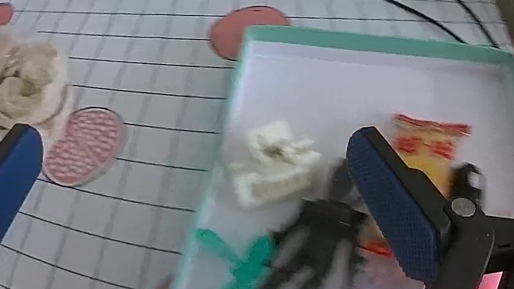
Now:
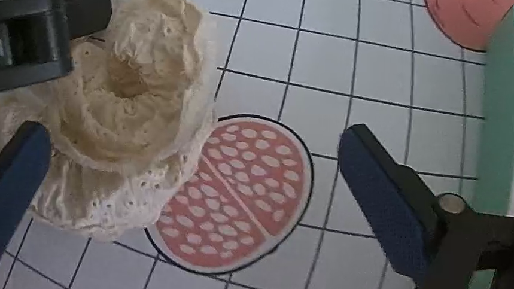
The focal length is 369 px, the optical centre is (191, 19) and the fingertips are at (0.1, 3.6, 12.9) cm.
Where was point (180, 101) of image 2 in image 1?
[42, 92]
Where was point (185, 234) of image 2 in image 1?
[59, 167]
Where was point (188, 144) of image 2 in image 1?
[52, 118]
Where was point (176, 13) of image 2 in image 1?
[47, 53]
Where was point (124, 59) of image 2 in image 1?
[26, 78]
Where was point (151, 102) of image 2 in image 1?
[36, 96]
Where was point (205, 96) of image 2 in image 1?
[57, 91]
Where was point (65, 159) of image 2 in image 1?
[0, 131]
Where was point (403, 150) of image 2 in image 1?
[176, 119]
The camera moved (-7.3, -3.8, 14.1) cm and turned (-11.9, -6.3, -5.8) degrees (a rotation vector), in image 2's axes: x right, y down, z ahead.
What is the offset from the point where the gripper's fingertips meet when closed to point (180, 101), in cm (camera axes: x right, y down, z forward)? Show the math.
Same point in image 1: (42, 92)
Lens distortion: noticeable, but triangulation still works here
Corrected for the turn = (42, 92) rotated by (11.9, 6.3, 5.8) degrees = (87, 1)
Disparity in y = 1 - 101 = -100 px
Pixels from centre = 1 - 19 = -18 px
Depth = (focal length * move down - pixels from centre * move ahead) / disparity = (369 * (-3.8) - (-18) * 14.1) / (-100) = (-1402.2 - (-253.8)) / (-100) = -1148.4 / (-100) = 11.5 cm
Right of the camera = (x - centre x) * depth / focal length = (180 - 191) * 11.5 / 369 = -0.3 cm
Down from the camera = (y - centre y) * depth / focal length = (101 - 19) * 11.5 / 369 = 2.6 cm
From the fingertips = (right, down, depth) - fingertips = (-0.3, 2.6, 11.5) - (0.1, 3.6, 12.9) = (-0.4, -1.0, -1.4) cm
Would closing now pinch that exact spot? maybe
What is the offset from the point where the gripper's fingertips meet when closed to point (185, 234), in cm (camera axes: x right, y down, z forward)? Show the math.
Same point in image 1: (59, 167)
Lens distortion: noticeable, but triangulation still works here
Corrected for the turn = (59, 167) rotated by (11.9, 6.3, 5.8) degrees = (100, 70)
Disparity in y = 70 - 234 = -164 px
Pixels from centre = 70 - 19 = 51 px
Depth = (focal length * move down - pixels from centre * move ahead) / disparity = (369 * (-3.8) - 51 * 14.1) / (-164) = (-1402.2 - 719.1) / (-164) = -2121.3 / (-164) = 12.9 cm
Right of the camera ≈ -0.2 cm
Down from the camera ≈ 8.6 cm
From the fingertips = (right, down, depth) - fingertips = (-0.2, 8.6, 12.9) - (0.1, 3.6, 12.9) = (-0.3, 5.0, 0.0) cm
Would closing now pinch that exact spot? no
